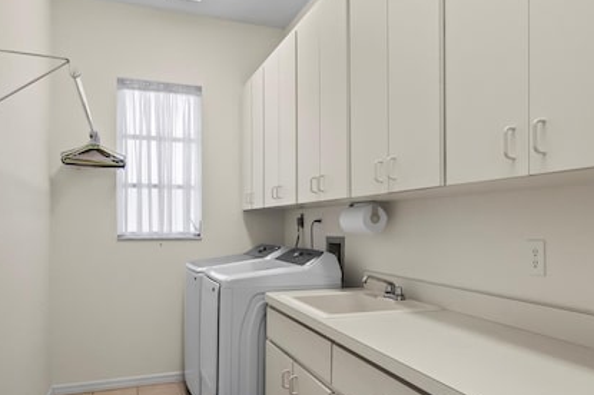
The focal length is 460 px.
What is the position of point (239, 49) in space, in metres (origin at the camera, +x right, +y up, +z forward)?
(-0.46, 1.22, 3.92)

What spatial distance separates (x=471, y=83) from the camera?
132 centimetres

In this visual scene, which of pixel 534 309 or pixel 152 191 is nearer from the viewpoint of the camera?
pixel 534 309

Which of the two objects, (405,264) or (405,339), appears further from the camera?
(405,264)

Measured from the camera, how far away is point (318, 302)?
2.30m

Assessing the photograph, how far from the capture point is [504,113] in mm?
1201

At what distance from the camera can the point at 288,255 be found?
303cm

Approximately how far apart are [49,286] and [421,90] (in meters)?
2.95

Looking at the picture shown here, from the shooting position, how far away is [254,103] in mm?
3504

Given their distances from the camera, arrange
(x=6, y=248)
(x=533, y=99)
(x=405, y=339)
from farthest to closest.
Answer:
(x=6, y=248) → (x=405, y=339) → (x=533, y=99)

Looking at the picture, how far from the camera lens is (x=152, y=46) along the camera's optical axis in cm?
370

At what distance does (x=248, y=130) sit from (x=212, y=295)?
59.5 inches

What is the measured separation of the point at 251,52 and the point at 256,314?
93.6 inches

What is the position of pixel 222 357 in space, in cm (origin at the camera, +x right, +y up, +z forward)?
(-38, -84, 243)

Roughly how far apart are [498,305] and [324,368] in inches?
26.2

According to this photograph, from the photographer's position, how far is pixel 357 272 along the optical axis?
266cm

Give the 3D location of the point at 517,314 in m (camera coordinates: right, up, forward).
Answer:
(0.75, -0.39, 1.49)

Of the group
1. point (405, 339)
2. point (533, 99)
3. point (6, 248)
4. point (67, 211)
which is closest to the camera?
point (533, 99)

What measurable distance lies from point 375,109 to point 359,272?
1119mm

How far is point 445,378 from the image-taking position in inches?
40.0

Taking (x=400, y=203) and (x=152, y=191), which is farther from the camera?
(x=152, y=191)

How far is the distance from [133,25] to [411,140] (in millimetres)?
2846

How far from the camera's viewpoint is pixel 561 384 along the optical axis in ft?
3.18
